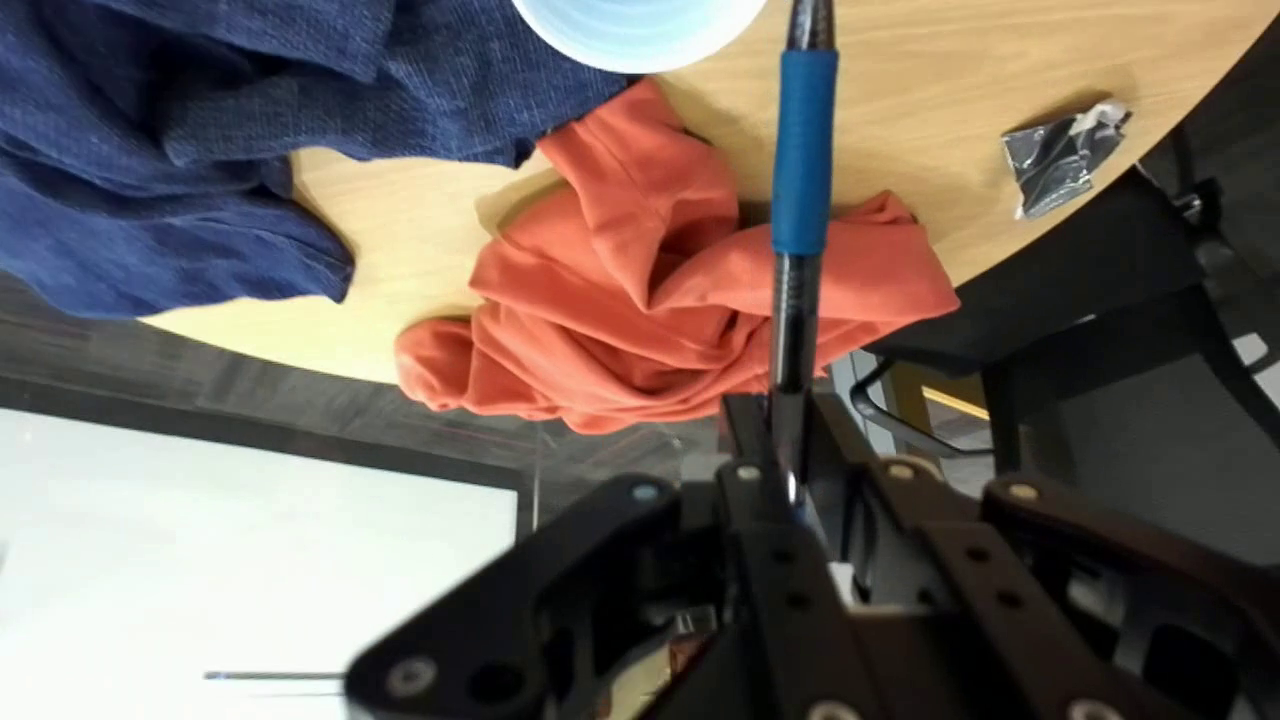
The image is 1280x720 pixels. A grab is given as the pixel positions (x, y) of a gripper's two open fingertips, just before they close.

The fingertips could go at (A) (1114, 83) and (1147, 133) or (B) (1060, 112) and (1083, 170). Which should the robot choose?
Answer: B

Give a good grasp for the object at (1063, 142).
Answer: [[1007, 189], [1132, 123]]

